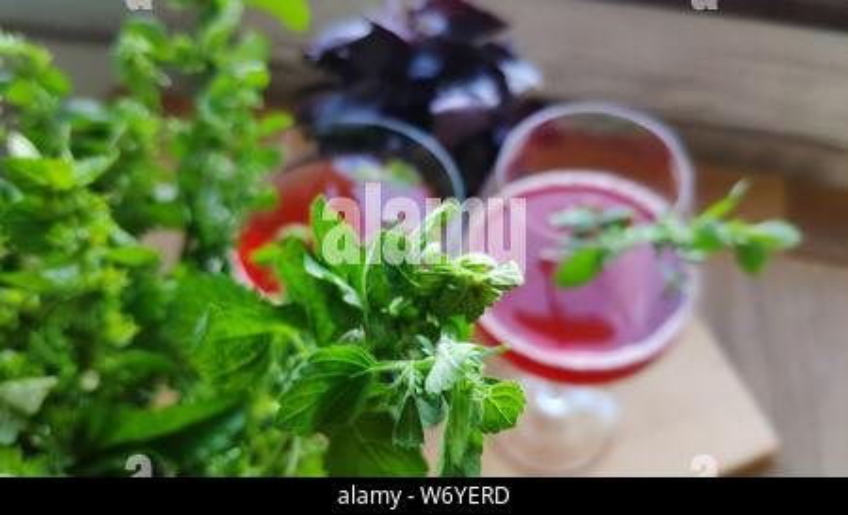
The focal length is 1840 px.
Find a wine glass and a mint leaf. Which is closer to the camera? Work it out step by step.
Wine glass: pixel (600, 306), depth ≈ 74.8 cm
Mint leaf: pixel (666, 234), depth ≈ 67.9 cm
Comparison: 67.9 < 74.8
Closer: mint leaf
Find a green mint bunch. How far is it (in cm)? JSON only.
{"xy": [366, 346], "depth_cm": 50.0}
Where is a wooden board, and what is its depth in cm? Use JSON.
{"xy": [679, 415], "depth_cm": 76.6}
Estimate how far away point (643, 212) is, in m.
0.76
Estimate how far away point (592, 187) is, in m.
0.77
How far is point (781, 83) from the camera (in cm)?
77.0
